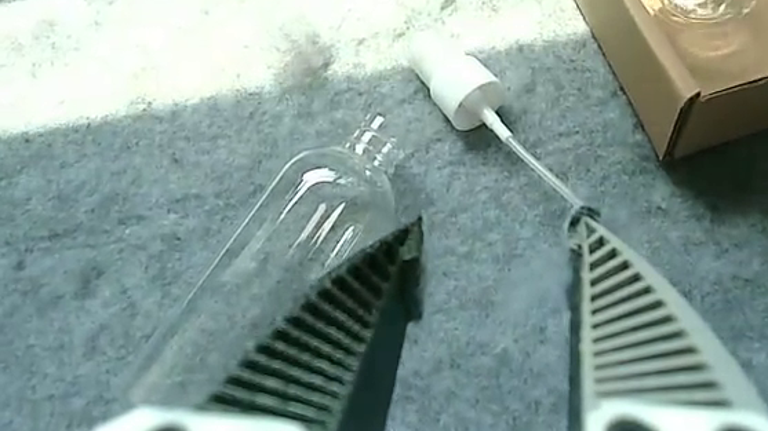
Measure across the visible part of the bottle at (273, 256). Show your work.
True span ≈ 12.0 cm
Opposite edges: (130, 387), (393, 148)
Apparent span = √((393 − 130)² + (387 − 148)²) = 355 px
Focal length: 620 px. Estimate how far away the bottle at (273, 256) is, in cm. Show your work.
Depth = focal length × true span / apparent span = 620 × 12.0 / 355 = 21.0 cm
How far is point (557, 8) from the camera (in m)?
0.248
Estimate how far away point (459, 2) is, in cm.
25.8
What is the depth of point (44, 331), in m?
0.223
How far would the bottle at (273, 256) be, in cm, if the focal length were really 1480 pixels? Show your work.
Depth = focal length × true span / apparent span = 1480 × 12.0 / 355 = 50.0 cm
